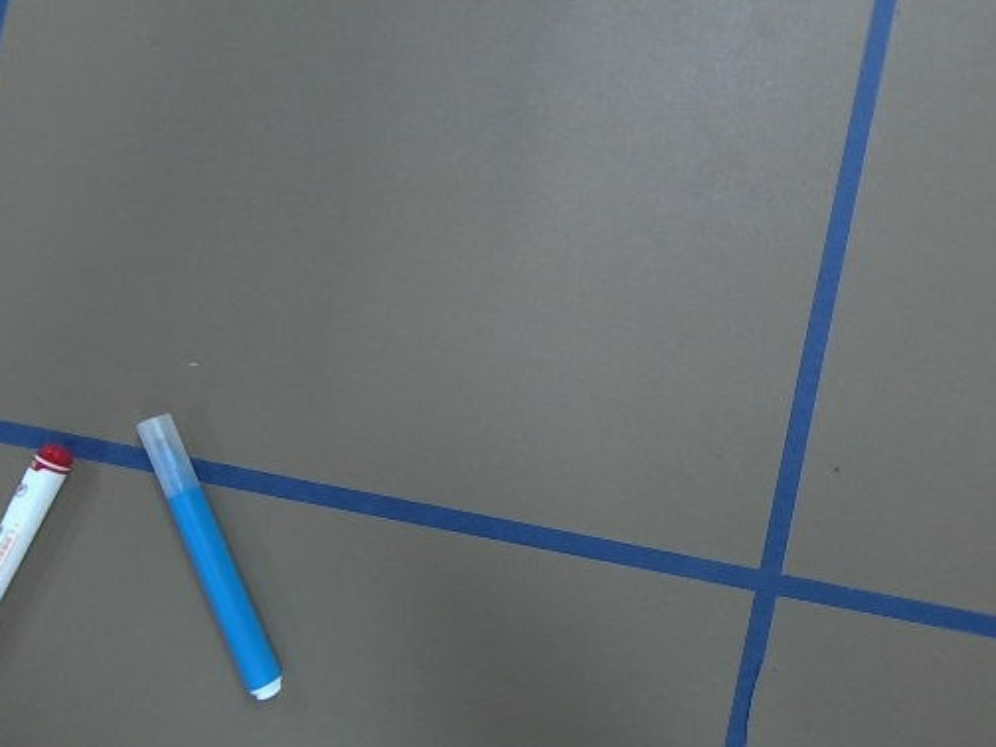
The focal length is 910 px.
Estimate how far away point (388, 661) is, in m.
0.414
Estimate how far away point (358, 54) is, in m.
0.420
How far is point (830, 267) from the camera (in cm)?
42.3
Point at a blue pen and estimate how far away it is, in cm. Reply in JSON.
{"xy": [198, 524], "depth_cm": 40.1}
